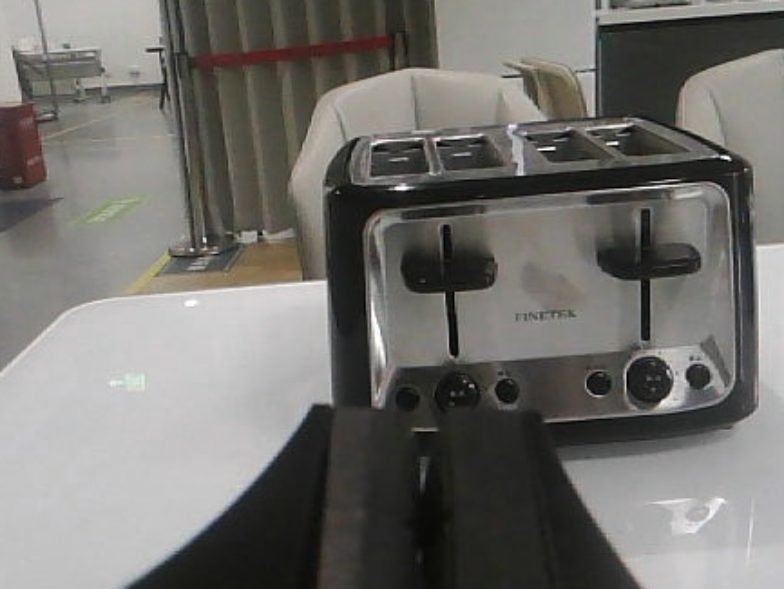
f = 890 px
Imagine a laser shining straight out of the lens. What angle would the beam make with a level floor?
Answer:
18°
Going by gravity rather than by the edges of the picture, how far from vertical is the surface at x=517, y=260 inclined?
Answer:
1°
